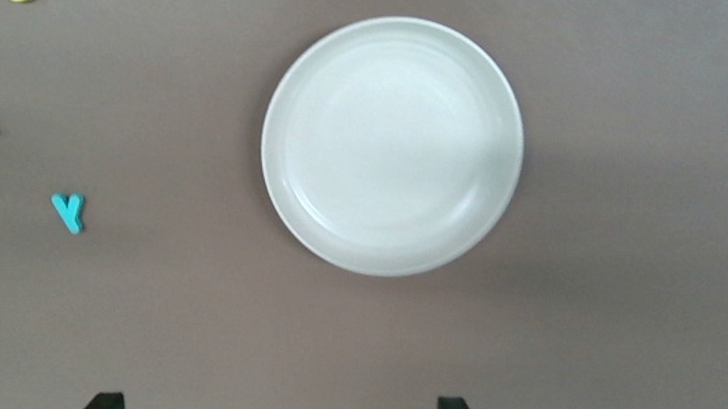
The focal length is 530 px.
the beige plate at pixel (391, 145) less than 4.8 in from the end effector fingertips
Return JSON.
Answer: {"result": false}
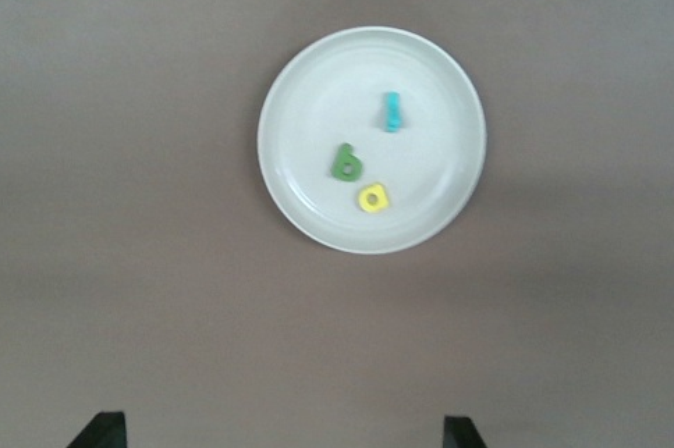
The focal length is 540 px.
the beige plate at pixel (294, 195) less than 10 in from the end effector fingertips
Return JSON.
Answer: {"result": false}
